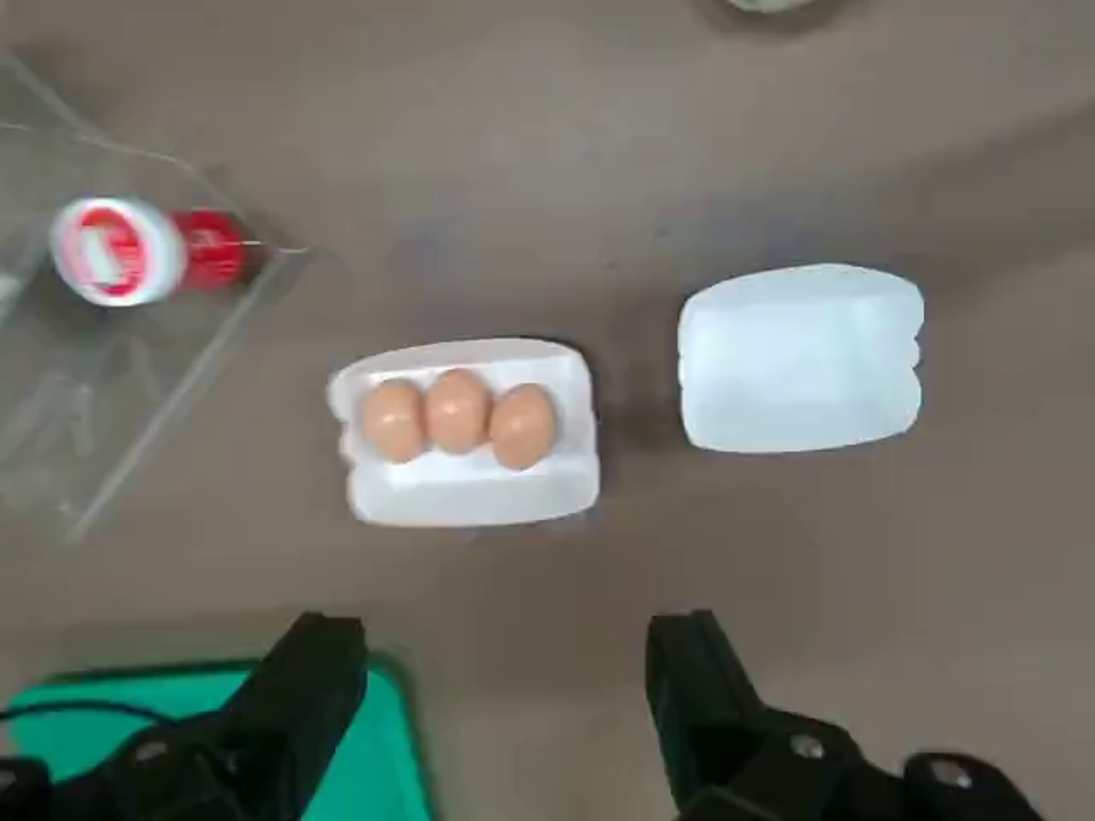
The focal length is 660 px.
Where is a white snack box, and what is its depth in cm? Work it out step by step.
Pixel: (801, 360)
Edges: (678, 358), (919, 358)
Apparent size = 919 − 678 = 241 px
Physical size ≈ 15.5 cm
Distance from the camera = focal length × physical size / apparent size = 660 × 15.5 / 241 = 42.4 cm
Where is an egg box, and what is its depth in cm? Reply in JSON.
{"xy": [464, 430], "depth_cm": 43.5}
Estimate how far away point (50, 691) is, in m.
0.55
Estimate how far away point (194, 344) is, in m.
0.46
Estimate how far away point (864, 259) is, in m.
0.42
